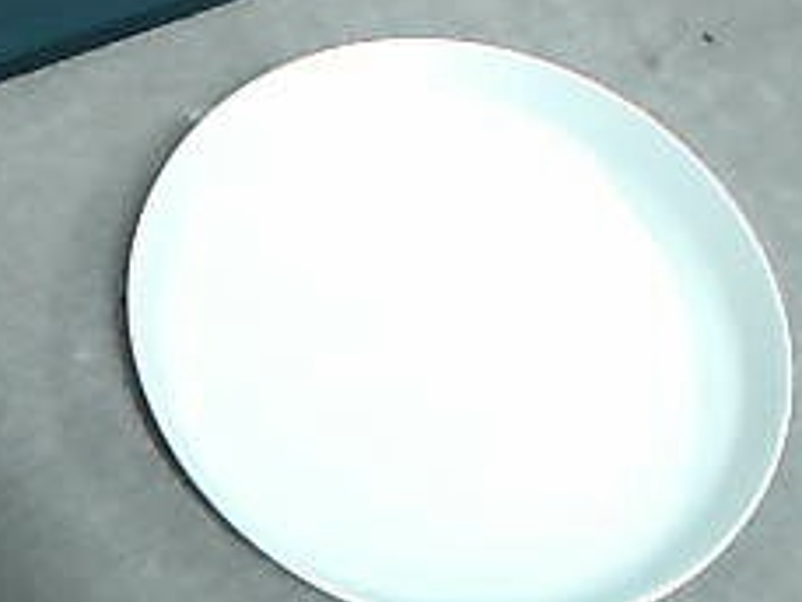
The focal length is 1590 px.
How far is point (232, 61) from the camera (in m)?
0.480
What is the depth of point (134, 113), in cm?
46.5
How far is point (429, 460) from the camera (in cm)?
43.1
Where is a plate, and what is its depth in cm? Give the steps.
Position in the image: (460, 334)
Edges: (155, 184), (766, 489)
Span in pixels = √((766 − 155)² + (489 − 184)²) = 683 px
True span ≈ 18.7 cm
Depth = focal length × true span / span in pixels = 1590 × 18.7 / 683 = 43.5 cm
